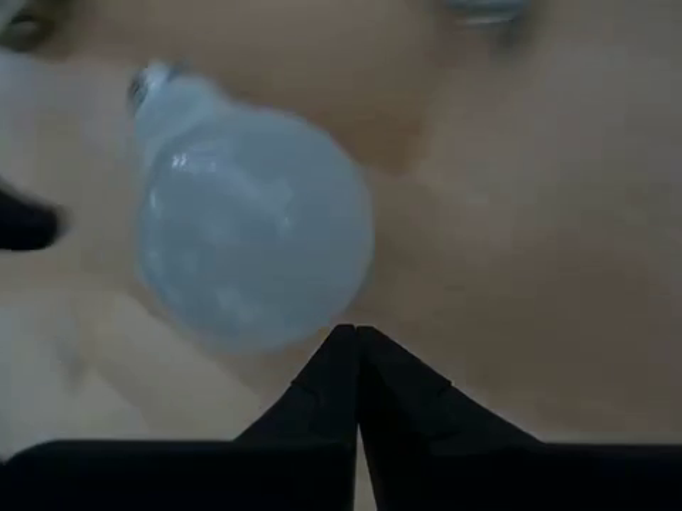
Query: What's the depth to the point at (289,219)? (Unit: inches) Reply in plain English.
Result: That's 4.2 inches.
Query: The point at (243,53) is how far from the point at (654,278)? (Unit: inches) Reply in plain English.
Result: approx 5.3 inches
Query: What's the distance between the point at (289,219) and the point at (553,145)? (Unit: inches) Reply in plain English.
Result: They're about 2.6 inches apart.
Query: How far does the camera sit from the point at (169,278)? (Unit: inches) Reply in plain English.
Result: The depth is 4.2 inches.
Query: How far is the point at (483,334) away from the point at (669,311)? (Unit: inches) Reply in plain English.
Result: Roughly 1.6 inches.
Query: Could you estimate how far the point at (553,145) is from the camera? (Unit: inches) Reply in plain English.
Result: Its depth is about 4.6 inches.
